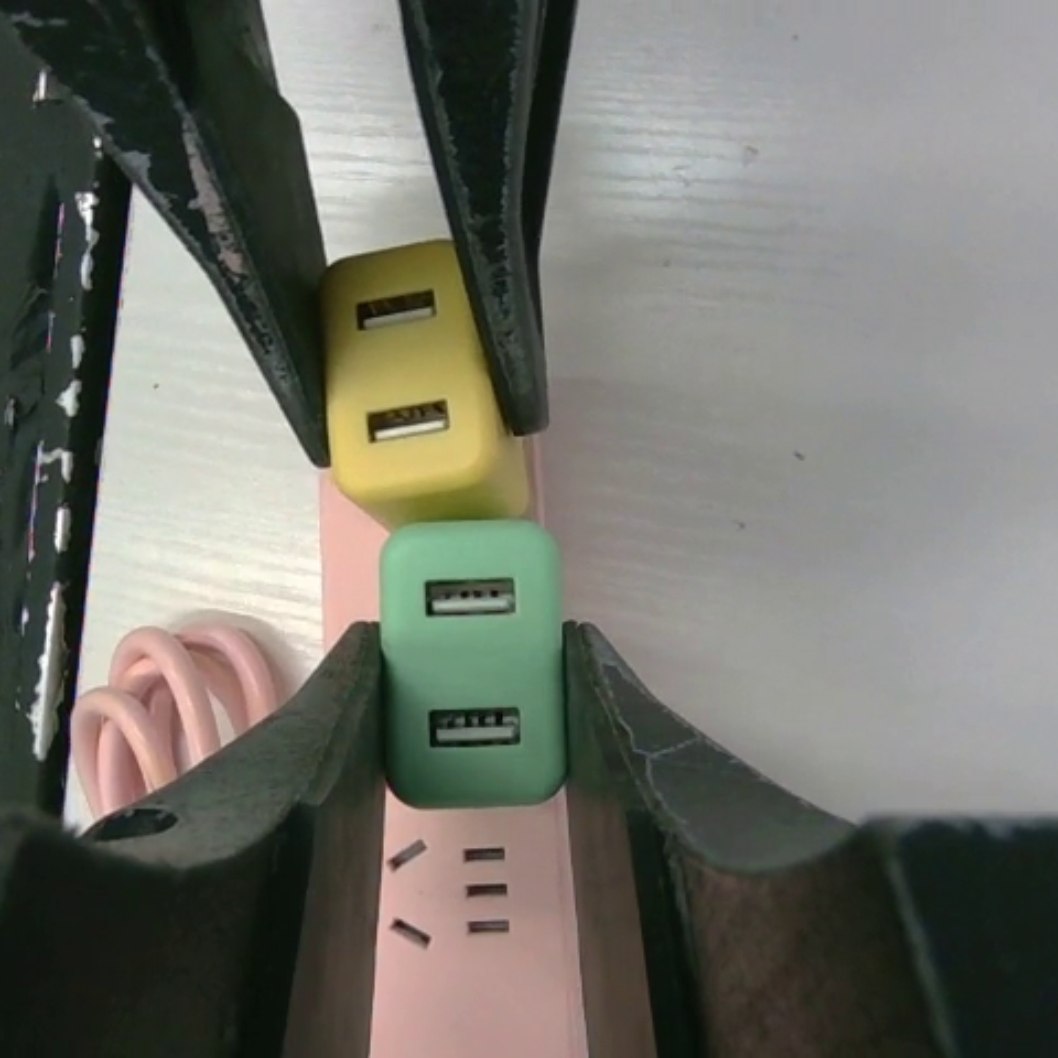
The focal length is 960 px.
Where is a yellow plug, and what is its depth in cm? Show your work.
Position in the image: (424, 450)
Edge pixels: (328, 407), (488, 375)
Apparent size = √((488 − 328)² + (407 − 375)²) = 163 px
Actual size ≈ 2.5 cm
Distance from the camera = focal length × actual size / apparent size = 960 × 2.5 / 163 = 14.7 cm
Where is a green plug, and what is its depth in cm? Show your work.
Position in the image: (468, 571)
Edge pixels: (468, 521), (476, 807)
Apparent size = √((476 − 468)² + (807 − 521)²) = 286 px
Actual size ≈ 3.9 cm
Distance from the camera = focal length × actual size / apparent size = 960 × 3.9 / 286 = 13.1 cm
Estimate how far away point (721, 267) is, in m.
0.219
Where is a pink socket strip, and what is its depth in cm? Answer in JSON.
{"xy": [474, 942], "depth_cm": 18.9}
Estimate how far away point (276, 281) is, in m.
0.130
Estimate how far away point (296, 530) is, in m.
0.238
